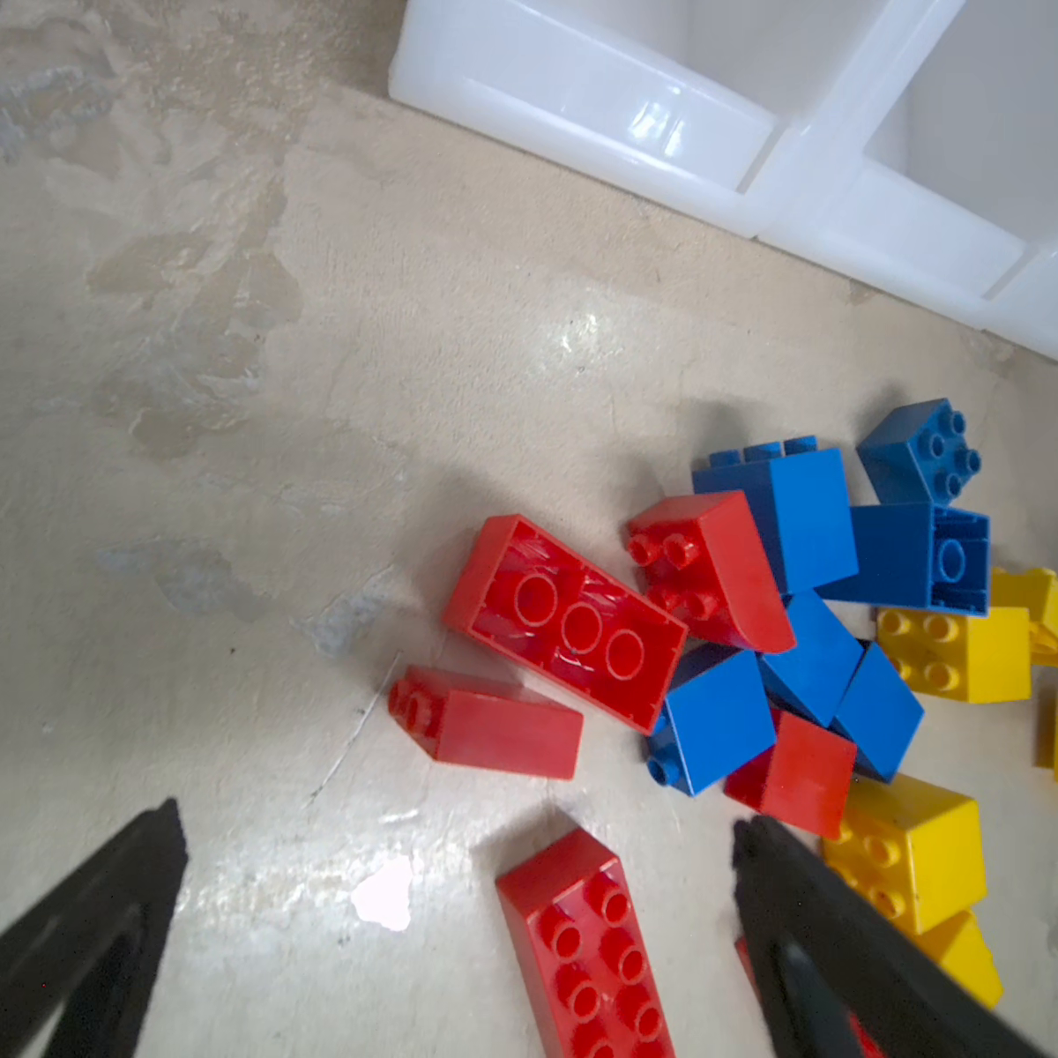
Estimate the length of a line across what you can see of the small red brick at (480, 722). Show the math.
Physical span: about 4.9 cm
Opposite edges: (387, 706), (580, 741)
Span in pixels = sqrt((580 - 387)^2 + (741 - 706)^2) = 196 px
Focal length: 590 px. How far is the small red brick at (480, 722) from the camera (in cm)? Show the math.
Depth = focal length * physical span / span in pixels = 590 * 4.9 / 196 = 14.8 cm
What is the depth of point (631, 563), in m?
0.195
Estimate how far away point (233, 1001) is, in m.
0.143
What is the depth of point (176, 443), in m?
0.145
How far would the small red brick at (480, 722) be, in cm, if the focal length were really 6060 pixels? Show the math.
Depth = focal length * physical span / span in pixels = 6060 * 4.9 / 196 = 151.5 cm
